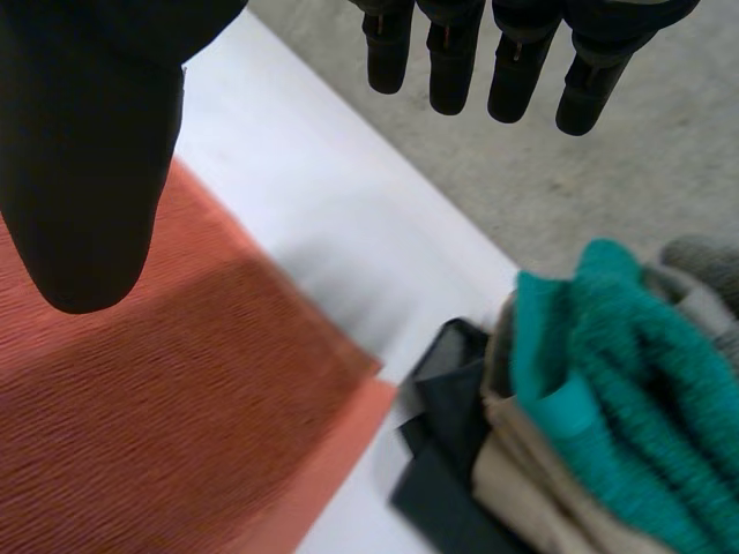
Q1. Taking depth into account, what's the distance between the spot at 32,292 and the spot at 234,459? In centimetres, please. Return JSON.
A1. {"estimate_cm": 10.0}

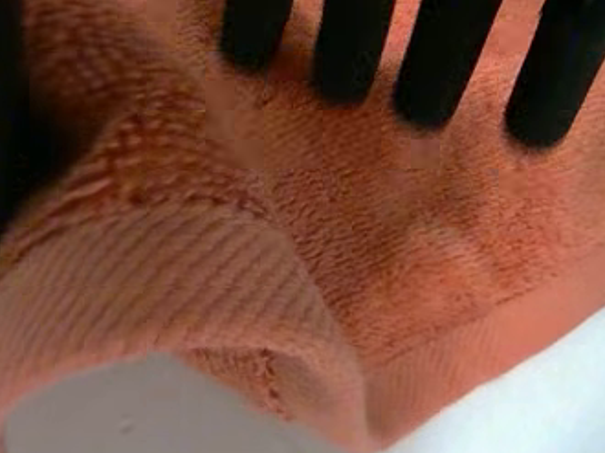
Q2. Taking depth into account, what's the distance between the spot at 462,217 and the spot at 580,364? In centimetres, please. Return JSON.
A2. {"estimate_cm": 5.0}

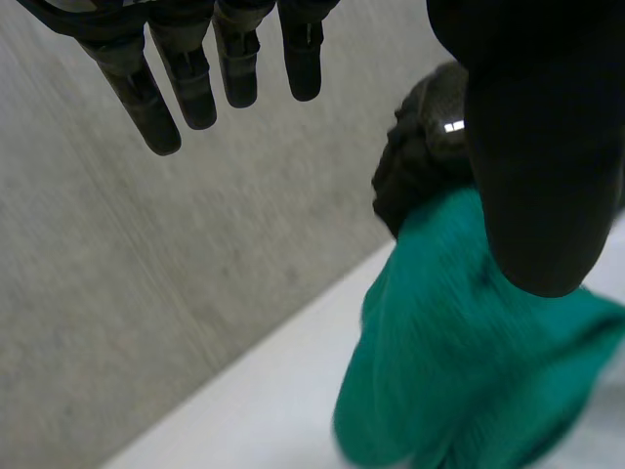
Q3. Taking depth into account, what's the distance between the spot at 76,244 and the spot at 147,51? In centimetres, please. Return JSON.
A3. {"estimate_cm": 35.0}

